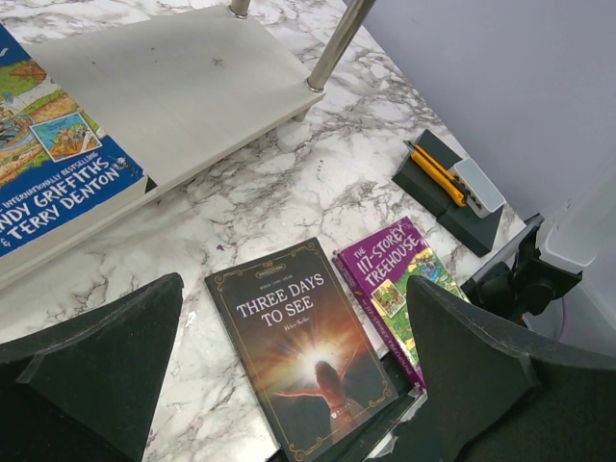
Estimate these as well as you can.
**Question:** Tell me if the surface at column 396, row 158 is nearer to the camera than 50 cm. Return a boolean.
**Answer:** false

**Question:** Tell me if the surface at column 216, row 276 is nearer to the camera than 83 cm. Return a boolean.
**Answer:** true

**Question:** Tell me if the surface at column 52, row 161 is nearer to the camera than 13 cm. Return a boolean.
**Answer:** false

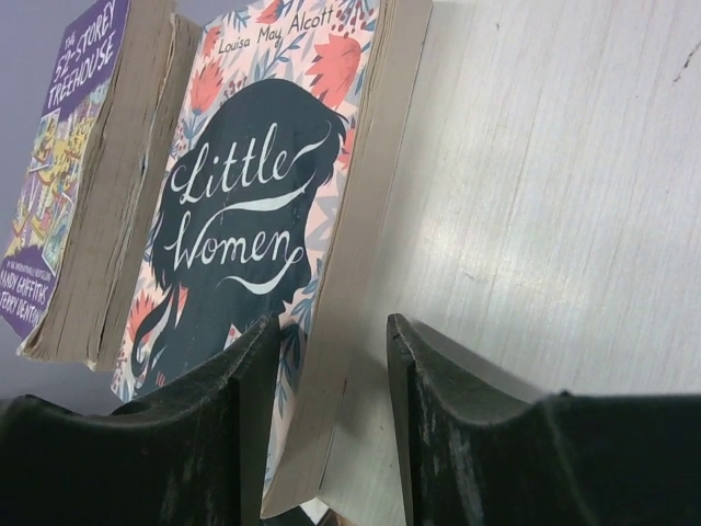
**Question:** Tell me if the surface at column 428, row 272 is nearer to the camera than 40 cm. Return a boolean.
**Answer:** true

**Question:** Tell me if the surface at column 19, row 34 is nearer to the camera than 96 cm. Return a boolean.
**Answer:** true

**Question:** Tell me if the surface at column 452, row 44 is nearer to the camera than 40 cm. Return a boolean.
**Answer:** true

